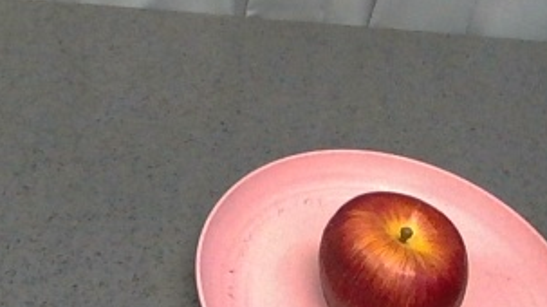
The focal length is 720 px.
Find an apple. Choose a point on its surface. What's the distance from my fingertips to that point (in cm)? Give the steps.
Where the fingertips would meet: at (263, 218), depth ≈ 10.2 cm
Apple: at (394, 257), depth ≈ 37.2 cm
Forward = object depth - fingertip depth = 37.2 - 10.2 = 27.0 cm
Right of the fingertips ≈ 9.5 cm
Down from the fingertips ≈ 6.9 cm
Distance = sqrt(forward^2 + right^2 + down^2) = sqrt(27.0^2 + 9.5^2 + 6.9^2) = 29.4 cm
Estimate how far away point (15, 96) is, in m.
0.60
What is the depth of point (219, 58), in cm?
66.3
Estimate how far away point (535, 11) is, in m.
0.72
